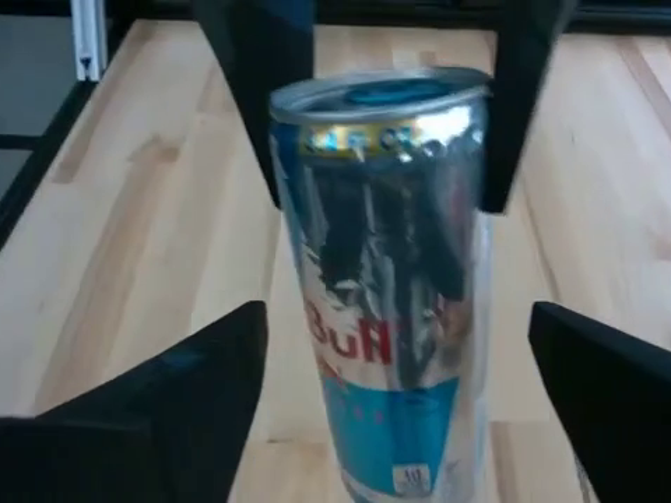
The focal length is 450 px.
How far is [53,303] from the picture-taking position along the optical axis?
0.972 ft

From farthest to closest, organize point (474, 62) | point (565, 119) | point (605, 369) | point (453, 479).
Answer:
1. point (474, 62)
2. point (565, 119)
3. point (453, 479)
4. point (605, 369)

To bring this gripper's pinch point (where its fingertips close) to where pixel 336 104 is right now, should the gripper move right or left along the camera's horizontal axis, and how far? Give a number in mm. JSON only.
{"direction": "left", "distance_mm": 18}

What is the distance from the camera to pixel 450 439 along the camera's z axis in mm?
123

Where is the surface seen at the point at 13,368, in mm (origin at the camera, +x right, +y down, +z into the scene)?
(-185, 67, 273)

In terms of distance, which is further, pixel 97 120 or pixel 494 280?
pixel 97 120

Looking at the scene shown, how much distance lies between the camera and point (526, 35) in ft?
0.281

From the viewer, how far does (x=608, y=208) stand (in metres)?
0.331

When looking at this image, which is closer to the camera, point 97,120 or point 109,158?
point 109,158

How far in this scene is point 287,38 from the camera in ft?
0.399

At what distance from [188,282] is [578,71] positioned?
0.415 m

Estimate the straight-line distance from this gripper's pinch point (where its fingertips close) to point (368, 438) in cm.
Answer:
3.9

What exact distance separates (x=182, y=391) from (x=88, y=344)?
0.821 ft

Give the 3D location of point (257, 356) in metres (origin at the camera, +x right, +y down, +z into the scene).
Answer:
(-0.015, 0.021, 0.093)

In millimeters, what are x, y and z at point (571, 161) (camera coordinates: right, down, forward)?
(196, -75, 361)

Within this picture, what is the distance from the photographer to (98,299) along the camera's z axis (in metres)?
0.297

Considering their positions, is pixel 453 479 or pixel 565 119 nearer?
pixel 453 479

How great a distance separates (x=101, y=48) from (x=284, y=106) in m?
0.430

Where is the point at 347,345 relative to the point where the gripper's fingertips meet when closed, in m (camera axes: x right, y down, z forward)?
(-0.015, 0.006, 0.004)

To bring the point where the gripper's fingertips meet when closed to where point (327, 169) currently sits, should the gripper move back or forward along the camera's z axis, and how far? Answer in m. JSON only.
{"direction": "back", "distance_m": 0.017}

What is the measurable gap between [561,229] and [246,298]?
0.228m

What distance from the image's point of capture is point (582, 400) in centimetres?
8.0

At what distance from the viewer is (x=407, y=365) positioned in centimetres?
11.0

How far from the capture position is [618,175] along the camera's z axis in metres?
0.351

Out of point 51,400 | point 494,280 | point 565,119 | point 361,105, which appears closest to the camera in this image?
point 361,105

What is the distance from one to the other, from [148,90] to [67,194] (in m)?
0.133

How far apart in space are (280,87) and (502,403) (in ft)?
0.706
